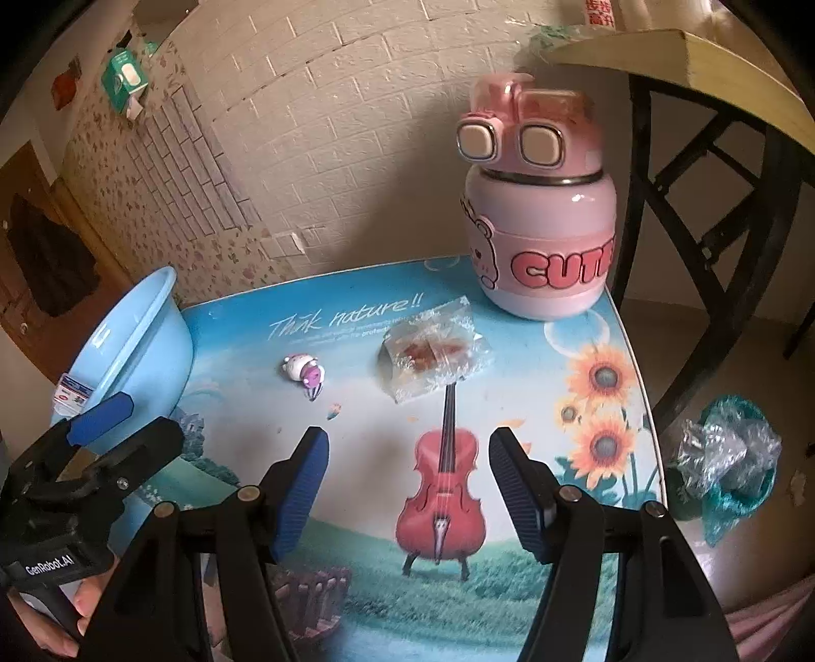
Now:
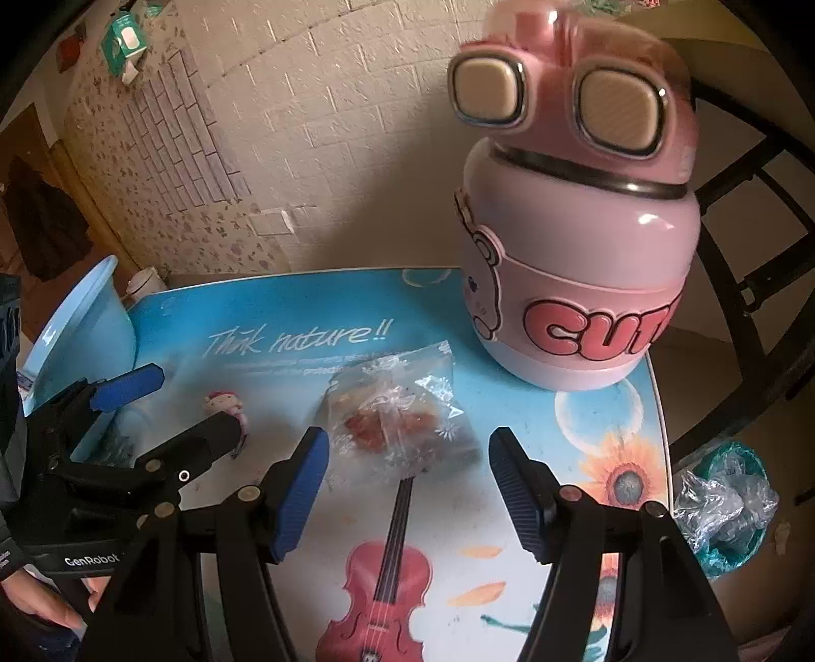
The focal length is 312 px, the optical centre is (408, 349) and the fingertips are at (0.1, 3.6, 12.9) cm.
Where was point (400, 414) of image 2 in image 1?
[442, 340]
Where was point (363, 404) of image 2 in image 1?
[415, 337]
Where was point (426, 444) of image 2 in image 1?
[461, 357]
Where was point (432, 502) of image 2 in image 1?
[470, 397]
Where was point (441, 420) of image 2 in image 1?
[469, 341]
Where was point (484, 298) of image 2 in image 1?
[486, 261]
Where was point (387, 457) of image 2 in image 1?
[436, 369]
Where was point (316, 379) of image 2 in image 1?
[373, 336]
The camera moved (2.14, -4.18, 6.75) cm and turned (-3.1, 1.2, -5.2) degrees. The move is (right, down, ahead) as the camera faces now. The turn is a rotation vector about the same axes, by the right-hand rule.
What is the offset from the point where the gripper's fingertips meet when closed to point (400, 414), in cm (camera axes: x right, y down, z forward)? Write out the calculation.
In image 1: (442, 340)
Lens distortion: small
With the camera's turn undone = (442, 340) rotated by (3.1, -1.2, 5.2) degrees = (437, 326)
Parallax in y = 326 - 414 = -88 px
Pixels from centre = 326 - 349 = -23 px
Depth = (focal length * move down - pixels from centre * move ahead) / parallax = (312 * (-4.18) - (-23) * 6.75) / (-88) = (-1304.16 - (-155.25)) / (-88) = -1148.91 / (-88) = 13.1 cm
Right of the camera = (x - centre x) * depth / focal length = (400 - 408) * 13.1 / 312 = -0.3 cm
Down from the camera = (y - centre y) * depth / focal length = (414 - 349) * 13.1 / 312 = 2.7 cm
From the fingertips = (right, down, depth) - fingertips = (-0.3, 2.7, 13.1) - (0.1, 3.6, 12.9) = (-0.4, -0.9, 0.2) cm
If I closed now, would that point be between the fingertips? yes
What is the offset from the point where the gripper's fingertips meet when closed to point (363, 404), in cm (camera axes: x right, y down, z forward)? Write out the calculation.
In image 1: (415, 337)
Lens distortion: small
With the camera's turn undone = (415, 337) rotated by (3.1, -1.2, 5.2) degrees = (410, 320)
Parallax in y = 320 - 404 = -84 px
Pixels from centre = 320 - 349 = -29 px
Depth = (focal length * move down - pixels from centre * move ahead) / parallax = (312 * (-4.18) - (-29) * 6.75) / (-84) = (-1304.16 - (-195.75)) / (-84) = -1108.41 / (-84) = 13.2 cm
Right of the camera = (x - centre x) * depth / focal length = (363 - 408) * 13.2 / 312 = -1.9 cm
Down from the camera = (y - centre y) * depth / focal length = (404 - 349) * 13.2 / 312 = 2.3 cm
From the fingertips = (right, down, depth) - fingertips = (-1.9, 2.3, 13.2) - (0.1, 3.6, 12.9) = (-2.0, -1.3, 0.3) cm
If I closed now, would that point be between the fingertips? maybe
